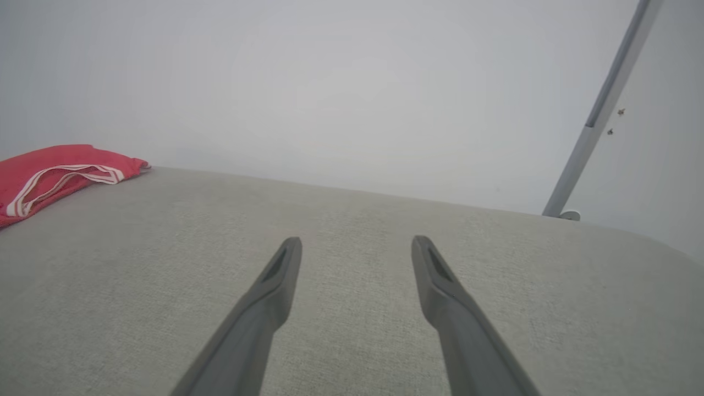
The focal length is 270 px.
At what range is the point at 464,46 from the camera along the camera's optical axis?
46.7 cm

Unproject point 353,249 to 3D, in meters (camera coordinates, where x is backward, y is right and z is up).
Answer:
(-0.318, 0.004, -0.060)

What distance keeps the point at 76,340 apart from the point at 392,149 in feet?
1.776

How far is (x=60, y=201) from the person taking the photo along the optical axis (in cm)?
42.5

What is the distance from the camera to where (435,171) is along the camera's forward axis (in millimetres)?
594

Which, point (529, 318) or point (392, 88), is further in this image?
point (392, 88)

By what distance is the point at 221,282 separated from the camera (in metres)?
0.275

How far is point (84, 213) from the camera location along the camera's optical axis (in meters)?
0.387

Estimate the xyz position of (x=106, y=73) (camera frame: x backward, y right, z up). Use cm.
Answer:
(-61.0, -56.7, 29.1)

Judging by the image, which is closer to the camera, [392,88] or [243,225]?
[243,225]

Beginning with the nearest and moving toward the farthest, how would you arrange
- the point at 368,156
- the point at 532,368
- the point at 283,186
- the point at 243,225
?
the point at 532,368 < the point at 243,225 < the point at 283,186 < the point at 368,156

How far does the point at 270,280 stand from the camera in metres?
0.084

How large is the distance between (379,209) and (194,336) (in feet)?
0.861

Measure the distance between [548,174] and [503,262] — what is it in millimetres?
356

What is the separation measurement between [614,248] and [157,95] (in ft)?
2.934

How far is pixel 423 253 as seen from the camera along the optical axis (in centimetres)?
9.5

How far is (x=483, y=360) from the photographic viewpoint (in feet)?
0.199

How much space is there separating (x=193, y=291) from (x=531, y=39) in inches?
24.04

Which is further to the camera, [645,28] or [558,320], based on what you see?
[645,28]

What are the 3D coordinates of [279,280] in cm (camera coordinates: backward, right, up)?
(-8.5, -2.2, -2.6)

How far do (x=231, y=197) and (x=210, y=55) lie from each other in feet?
1.102

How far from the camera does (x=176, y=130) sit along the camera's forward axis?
0.654 m

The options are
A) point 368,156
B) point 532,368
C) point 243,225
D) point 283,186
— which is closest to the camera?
point 532,368
